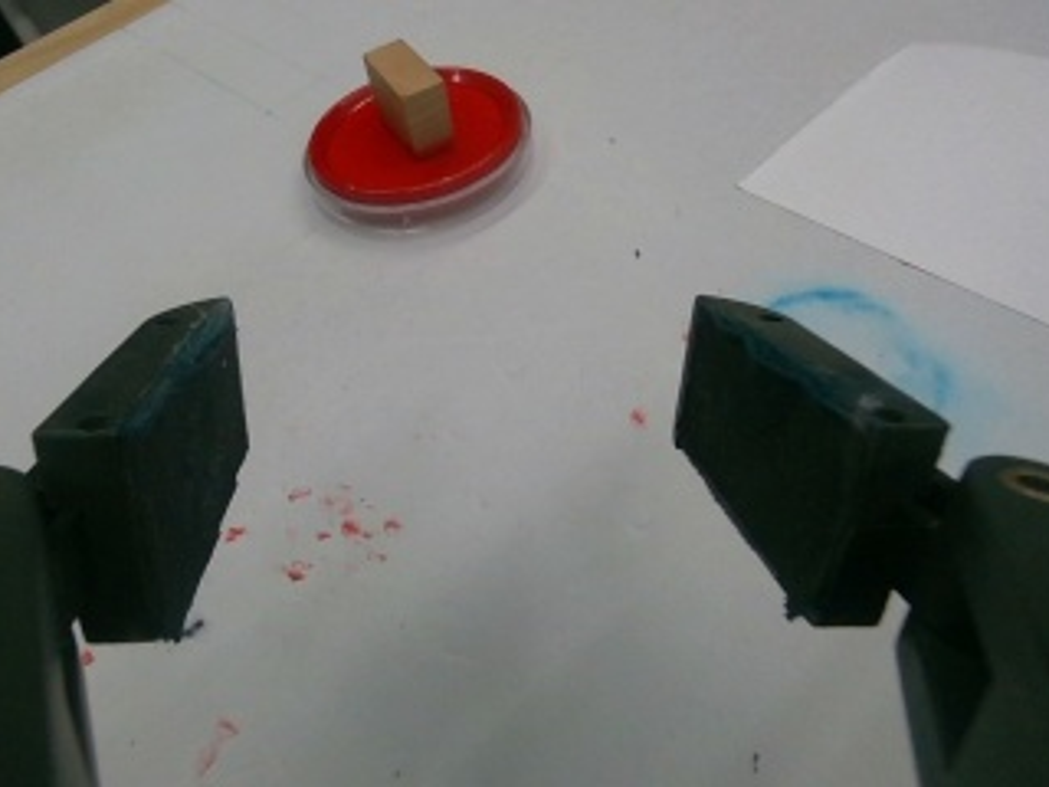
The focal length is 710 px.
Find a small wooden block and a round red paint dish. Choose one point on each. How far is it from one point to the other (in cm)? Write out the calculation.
Small wooden block: pixel (408, 86), depth ≈ 22.1 cm
Round red paint dish: pixel (395, 188), depth ≈ 22.9 cm
Difference across the image ≈ 3.0 cm
Depth difference = 22.9 − 22.1 = 0.8 cm
Total distance = √(difference across the image² + depth difference²) = √(3.0² + 0.8²) = 3.1 cm
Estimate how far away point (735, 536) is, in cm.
15.6
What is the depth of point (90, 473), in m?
0.074
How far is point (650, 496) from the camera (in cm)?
16.5
